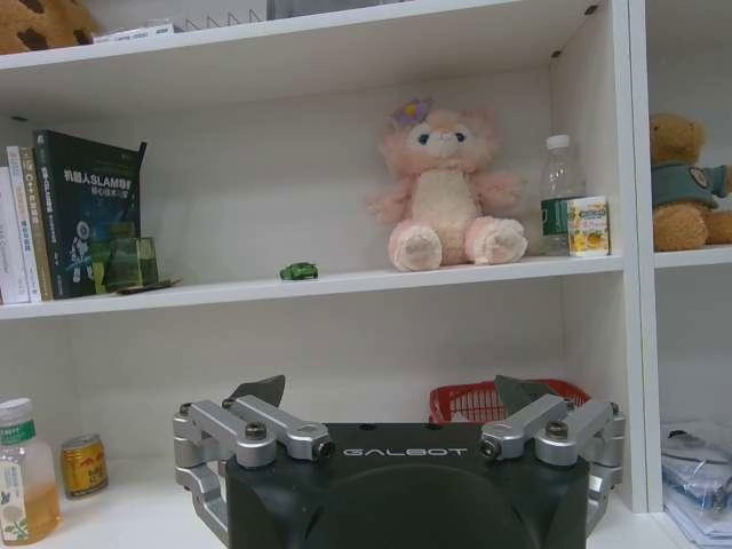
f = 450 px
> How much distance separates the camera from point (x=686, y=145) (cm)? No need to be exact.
67 centimeters.
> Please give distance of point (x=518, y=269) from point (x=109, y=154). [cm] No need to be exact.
71 centimeters.
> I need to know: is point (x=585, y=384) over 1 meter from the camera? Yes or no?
No.
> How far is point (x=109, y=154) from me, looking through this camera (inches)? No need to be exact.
31 inches.
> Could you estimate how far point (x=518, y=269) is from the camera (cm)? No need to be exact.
58 centimeters.
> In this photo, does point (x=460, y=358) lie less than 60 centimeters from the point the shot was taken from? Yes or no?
No.
